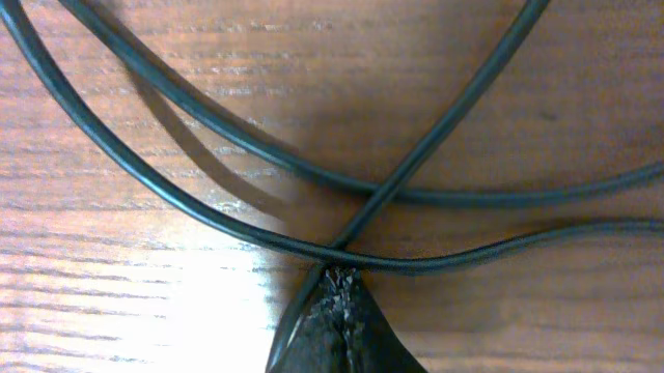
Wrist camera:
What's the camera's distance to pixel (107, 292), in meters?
Close to 0.102 meters.
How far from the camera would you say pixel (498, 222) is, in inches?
3.7 inches.
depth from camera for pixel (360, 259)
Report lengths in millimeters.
The camera is 92 millimeters from pixel (360, 259).
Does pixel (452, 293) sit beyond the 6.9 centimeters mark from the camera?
Yep.
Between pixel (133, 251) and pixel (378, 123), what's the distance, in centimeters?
Looks like 8.1 centimeters.
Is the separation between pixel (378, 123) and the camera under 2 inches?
Nope.
